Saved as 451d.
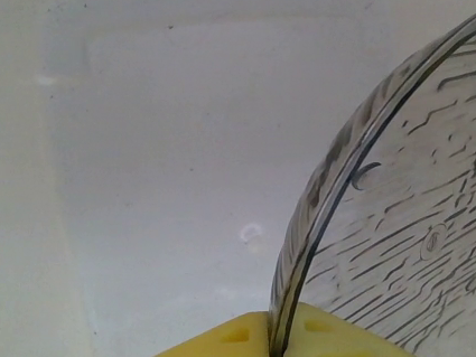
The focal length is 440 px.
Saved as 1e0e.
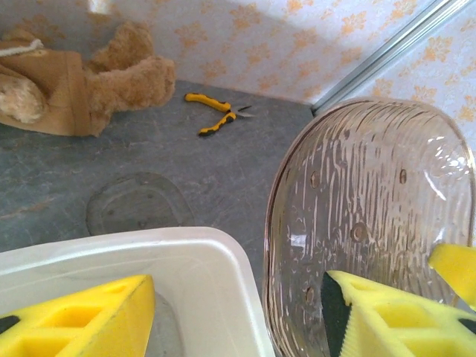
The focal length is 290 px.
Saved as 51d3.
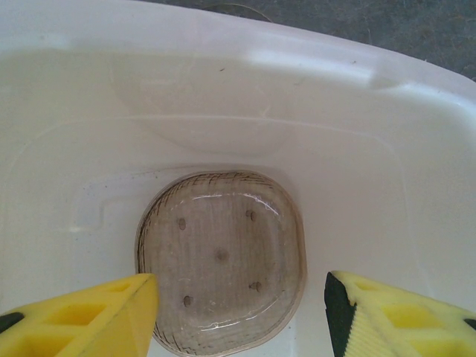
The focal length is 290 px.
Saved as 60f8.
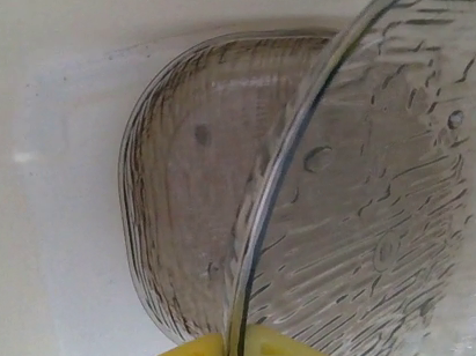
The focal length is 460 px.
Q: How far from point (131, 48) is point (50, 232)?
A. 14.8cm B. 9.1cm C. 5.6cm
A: B
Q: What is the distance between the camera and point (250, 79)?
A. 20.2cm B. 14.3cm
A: A
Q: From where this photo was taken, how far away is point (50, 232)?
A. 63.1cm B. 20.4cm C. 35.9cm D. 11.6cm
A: B
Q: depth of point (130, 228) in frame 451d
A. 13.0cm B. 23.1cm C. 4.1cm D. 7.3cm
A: B
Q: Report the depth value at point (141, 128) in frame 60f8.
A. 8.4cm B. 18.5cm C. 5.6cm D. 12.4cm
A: B
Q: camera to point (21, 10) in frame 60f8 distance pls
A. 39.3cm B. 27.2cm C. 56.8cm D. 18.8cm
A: D
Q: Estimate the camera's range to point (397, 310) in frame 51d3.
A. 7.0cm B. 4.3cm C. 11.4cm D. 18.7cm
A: A
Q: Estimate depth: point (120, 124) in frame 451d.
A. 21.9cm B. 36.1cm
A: A
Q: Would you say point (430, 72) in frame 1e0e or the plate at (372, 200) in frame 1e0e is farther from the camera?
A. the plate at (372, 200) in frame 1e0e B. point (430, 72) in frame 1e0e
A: B
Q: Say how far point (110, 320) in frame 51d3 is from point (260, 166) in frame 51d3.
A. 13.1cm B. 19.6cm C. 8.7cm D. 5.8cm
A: B
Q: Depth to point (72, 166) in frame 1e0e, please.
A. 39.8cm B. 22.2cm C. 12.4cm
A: A
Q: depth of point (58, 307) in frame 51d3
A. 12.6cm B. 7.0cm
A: B
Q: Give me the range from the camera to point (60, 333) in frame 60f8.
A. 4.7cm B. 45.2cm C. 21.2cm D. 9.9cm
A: C
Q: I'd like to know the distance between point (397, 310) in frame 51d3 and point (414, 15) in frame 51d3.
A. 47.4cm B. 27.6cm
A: A
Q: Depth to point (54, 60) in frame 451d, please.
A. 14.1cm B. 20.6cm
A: B
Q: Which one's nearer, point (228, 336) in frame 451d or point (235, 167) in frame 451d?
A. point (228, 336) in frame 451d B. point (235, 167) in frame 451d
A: A
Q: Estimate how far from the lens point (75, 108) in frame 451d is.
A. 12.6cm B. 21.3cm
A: B
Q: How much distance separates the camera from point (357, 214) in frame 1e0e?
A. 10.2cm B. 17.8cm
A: B
